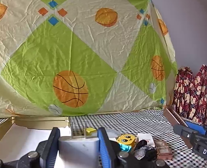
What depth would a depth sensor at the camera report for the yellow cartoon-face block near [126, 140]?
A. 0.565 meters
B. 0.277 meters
B
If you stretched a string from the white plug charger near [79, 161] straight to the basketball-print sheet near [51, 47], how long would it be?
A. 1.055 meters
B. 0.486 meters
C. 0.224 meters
B
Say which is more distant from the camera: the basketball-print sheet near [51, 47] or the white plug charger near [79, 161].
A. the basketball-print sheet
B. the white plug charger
A
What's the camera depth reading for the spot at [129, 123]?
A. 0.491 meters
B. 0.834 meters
A
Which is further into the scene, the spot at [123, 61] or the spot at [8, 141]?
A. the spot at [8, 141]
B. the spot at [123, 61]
B
